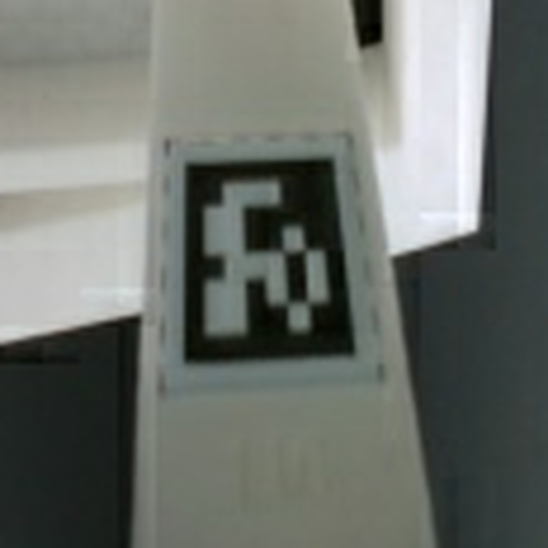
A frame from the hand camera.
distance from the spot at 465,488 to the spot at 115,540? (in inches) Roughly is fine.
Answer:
Around 5 in
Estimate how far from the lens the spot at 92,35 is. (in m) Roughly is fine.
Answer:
Around 0.20 m
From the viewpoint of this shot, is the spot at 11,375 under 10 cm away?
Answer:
No
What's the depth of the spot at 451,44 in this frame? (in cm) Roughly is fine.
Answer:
Around 18 cm
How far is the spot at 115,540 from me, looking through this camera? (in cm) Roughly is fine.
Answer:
Around 27 cm
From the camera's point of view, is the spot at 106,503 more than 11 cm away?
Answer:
Yes
